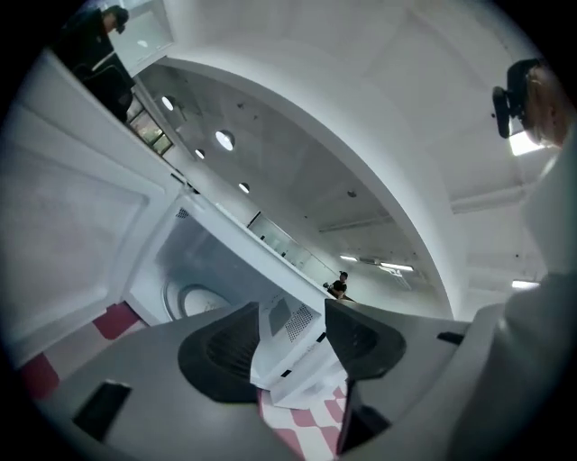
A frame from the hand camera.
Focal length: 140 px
Prompt: please estimate depth for point x=244, y=238
Answer in millimetres.
Response: About 176 millimetres

Prompt: What's the depth of point x=262, y=330 in this frame? Answer in millimetres.
Response: About 308 millimetres

Prompt: Distance between point x=244, y=238 and point x=262, y=330 please
Answer in millimetres.
Response: About 282 millimetres

Prompt: Distance of point x=194, y=303 from the lens? Answer in millimetres.
Response: About 240 millimetres

